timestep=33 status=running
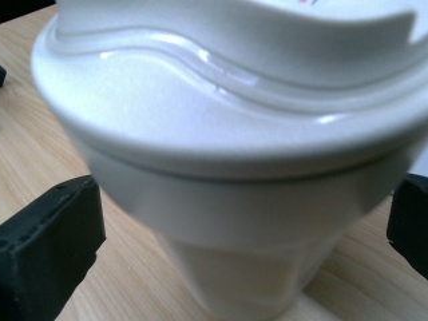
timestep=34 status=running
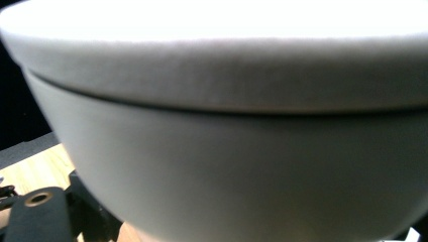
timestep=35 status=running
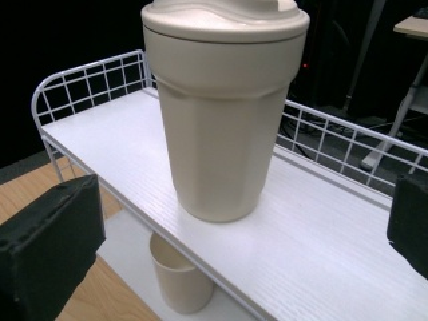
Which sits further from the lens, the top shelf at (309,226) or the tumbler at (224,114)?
Farther: the top shelf
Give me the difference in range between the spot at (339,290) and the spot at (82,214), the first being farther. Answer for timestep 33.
The spot at (339,290) sits 8.4 centimeters further back.
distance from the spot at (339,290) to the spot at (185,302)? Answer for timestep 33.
About 8.4 centimeters.
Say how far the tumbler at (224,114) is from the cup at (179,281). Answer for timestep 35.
20.6 centimeters or so.
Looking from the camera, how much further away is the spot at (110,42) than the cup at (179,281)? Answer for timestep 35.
Something like 122.6 centimeters.
